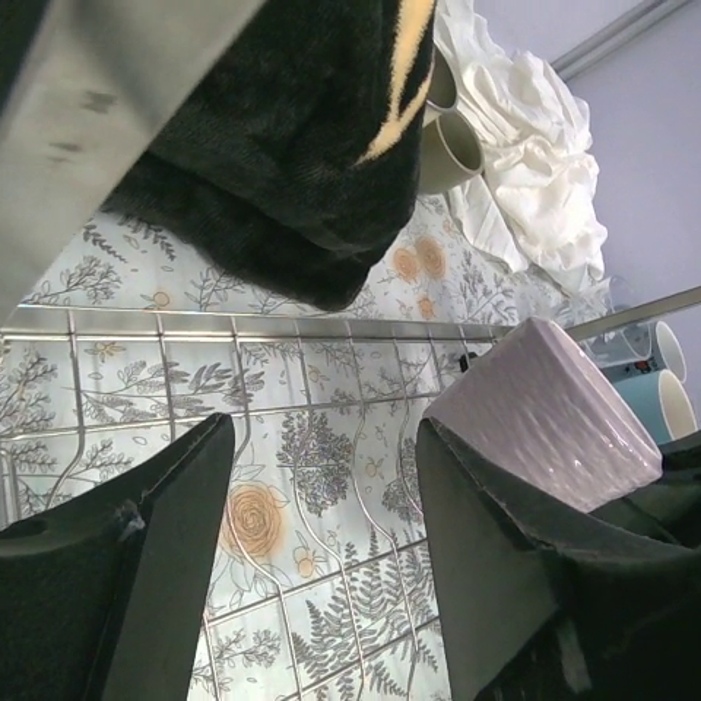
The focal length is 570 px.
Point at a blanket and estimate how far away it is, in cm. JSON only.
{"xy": [285, 148], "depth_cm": 25.1}
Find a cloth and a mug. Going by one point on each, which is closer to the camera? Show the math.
Cloth: at (526, 148), depth ≈ 54.9 cm
Mug: at (549, 418), depth ≈ 26.5 cm
Compare the depths: 26.5 < 54.9
Answer: mug
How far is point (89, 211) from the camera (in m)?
0.088
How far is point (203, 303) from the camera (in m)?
0.320
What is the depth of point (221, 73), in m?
0.210
